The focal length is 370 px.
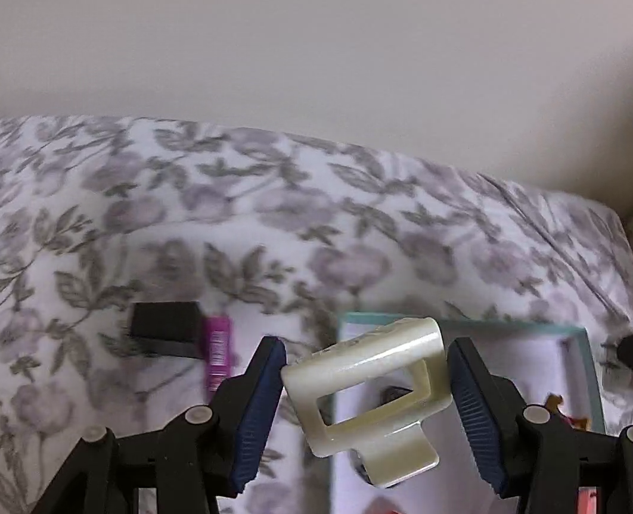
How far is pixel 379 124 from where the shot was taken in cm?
39.8

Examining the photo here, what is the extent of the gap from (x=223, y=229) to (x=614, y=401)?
422mm

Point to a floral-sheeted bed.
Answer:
[37,224]

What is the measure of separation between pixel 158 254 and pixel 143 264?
0.016m

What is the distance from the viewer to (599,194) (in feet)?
1.406

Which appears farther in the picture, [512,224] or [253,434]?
[512,224]

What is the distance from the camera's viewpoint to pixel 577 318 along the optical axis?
12.08 inches

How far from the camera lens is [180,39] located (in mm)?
335

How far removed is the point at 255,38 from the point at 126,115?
0.205 metres

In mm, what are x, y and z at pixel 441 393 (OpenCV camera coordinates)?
(40, 45, 109)

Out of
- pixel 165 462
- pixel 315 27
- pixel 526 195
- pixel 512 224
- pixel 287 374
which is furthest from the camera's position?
pixel 526 195

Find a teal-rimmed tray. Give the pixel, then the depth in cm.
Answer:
[580, 332], 27.0 cm

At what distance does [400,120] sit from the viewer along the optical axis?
0.390m

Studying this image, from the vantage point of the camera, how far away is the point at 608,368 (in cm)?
27.7

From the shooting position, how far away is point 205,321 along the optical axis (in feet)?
0.859

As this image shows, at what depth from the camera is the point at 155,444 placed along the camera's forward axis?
0.070 meters

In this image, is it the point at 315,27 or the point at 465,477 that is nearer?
the point at 465,477

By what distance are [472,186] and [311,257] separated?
216 mm

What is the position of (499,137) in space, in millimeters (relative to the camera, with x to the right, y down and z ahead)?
(219, -147, 389)
